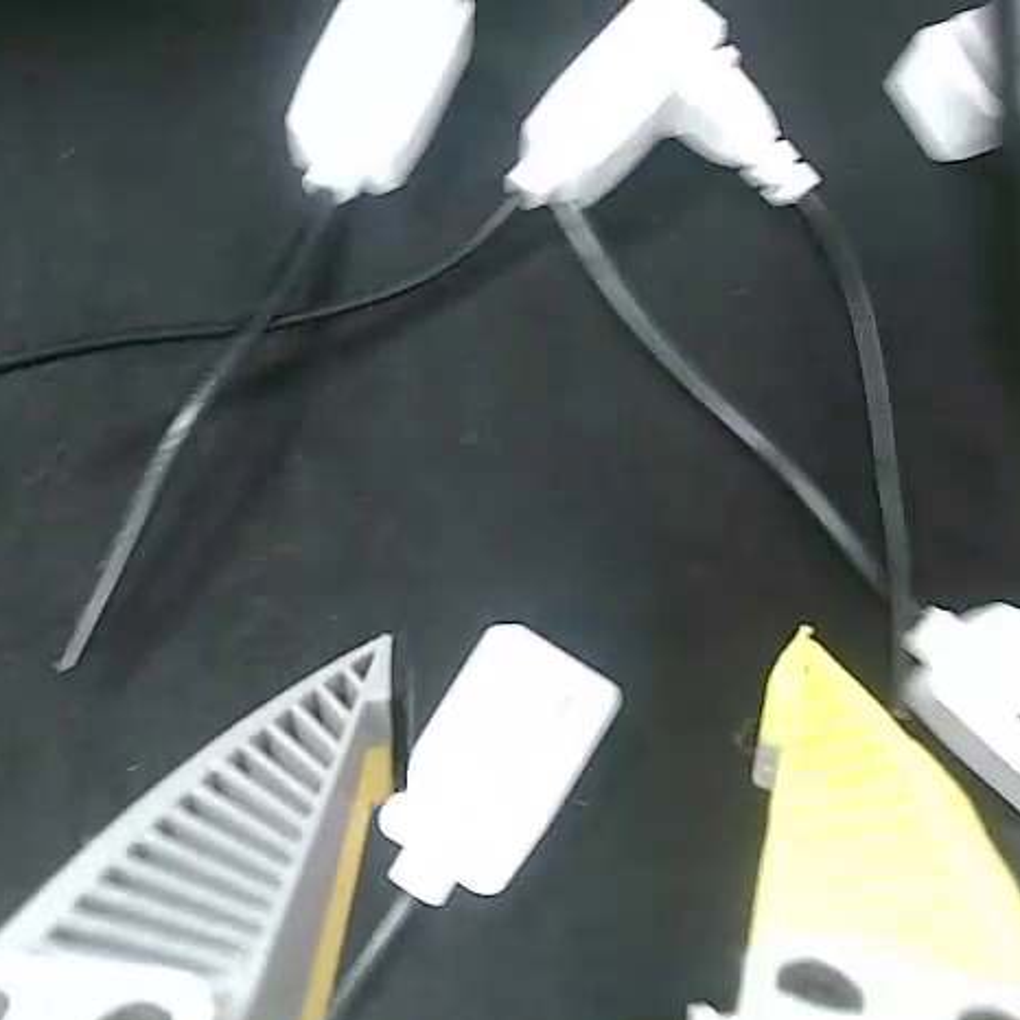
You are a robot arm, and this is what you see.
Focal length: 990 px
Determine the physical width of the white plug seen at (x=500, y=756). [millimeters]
32
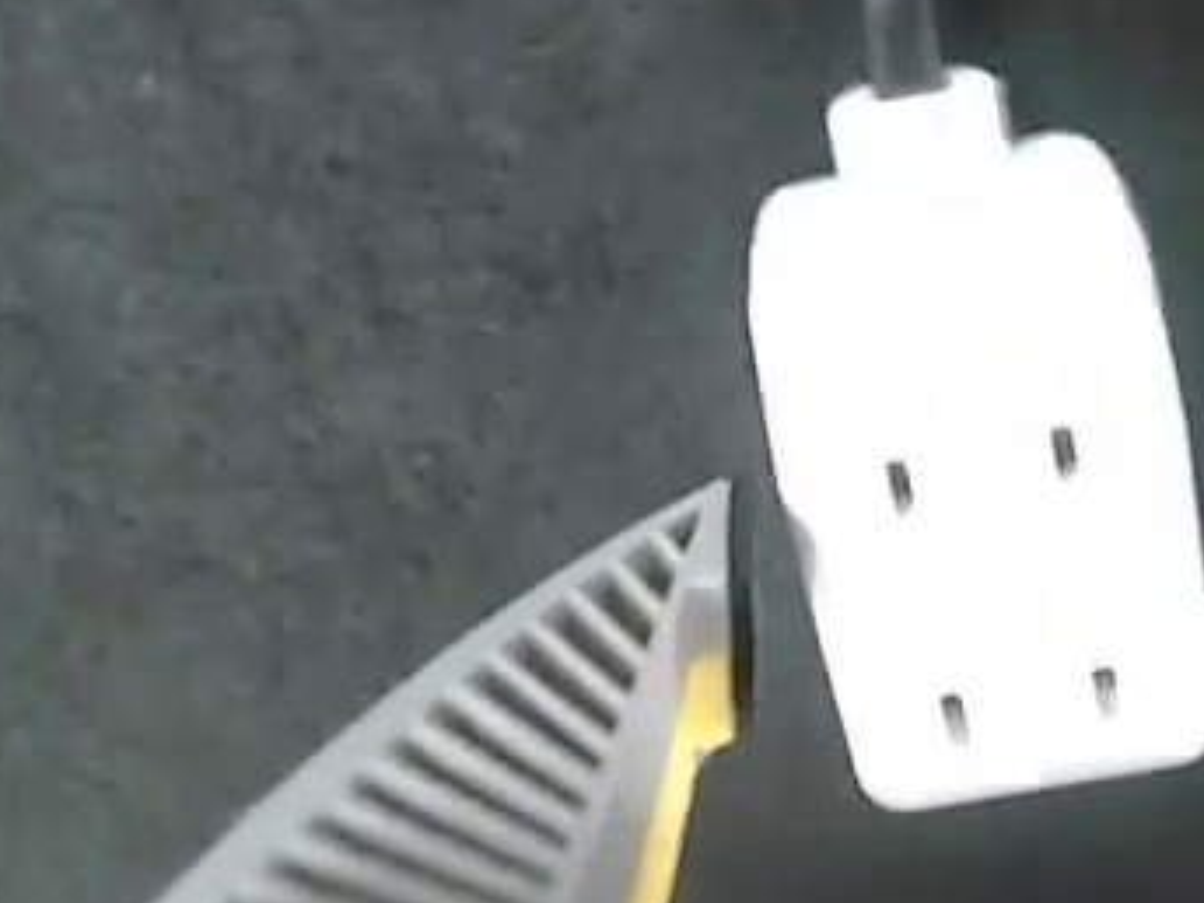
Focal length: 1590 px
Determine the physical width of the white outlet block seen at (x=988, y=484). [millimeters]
28
